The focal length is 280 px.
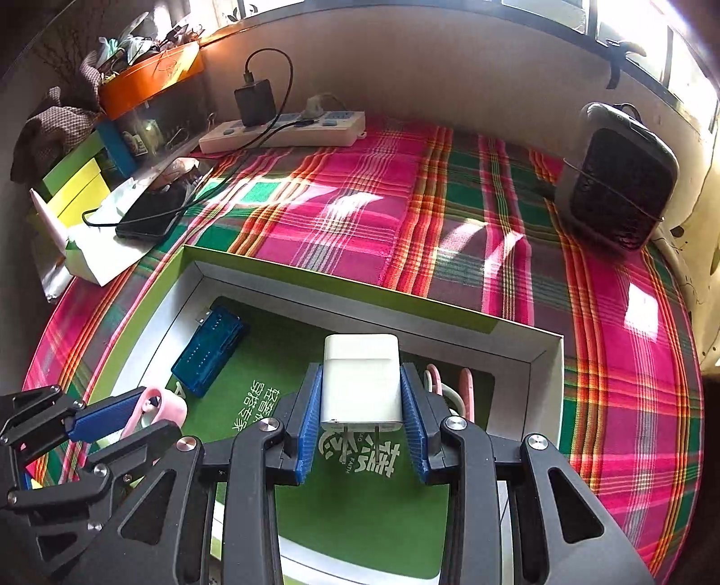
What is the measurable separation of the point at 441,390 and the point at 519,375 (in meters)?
0.054

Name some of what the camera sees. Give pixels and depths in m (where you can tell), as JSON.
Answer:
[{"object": "charger", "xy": [360, 360], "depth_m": 0.114}, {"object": "pink clip", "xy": [465, 386], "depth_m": 0.121}, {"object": "orange bin", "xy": [150, 78]}, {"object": "small heater", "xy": [617, 189]}]

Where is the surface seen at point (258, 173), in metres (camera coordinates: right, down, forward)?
(-0.114, -0.147, 0.279)

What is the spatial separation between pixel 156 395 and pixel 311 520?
0.100 metres

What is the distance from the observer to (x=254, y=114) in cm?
30.8

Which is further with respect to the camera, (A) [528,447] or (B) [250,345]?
(B) [250,345]

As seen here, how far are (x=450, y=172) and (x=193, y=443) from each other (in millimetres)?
302

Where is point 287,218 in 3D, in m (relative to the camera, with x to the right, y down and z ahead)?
(-0.059, -0.071, 0.221)

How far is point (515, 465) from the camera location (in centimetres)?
6.2

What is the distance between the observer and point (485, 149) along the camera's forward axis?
29.4 centimetres

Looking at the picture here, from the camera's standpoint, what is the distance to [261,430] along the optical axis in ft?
0.248

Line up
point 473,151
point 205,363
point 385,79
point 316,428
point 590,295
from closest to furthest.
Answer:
point 316,428 → point 205,363 → point 590,295 → point 473,151 → point 385,79

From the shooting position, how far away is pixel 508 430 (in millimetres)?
120

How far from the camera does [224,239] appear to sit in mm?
213

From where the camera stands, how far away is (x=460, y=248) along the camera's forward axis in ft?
0.637

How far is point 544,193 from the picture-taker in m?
0.239

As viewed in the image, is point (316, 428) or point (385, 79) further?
point (385, 79)

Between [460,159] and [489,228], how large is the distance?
126 mm
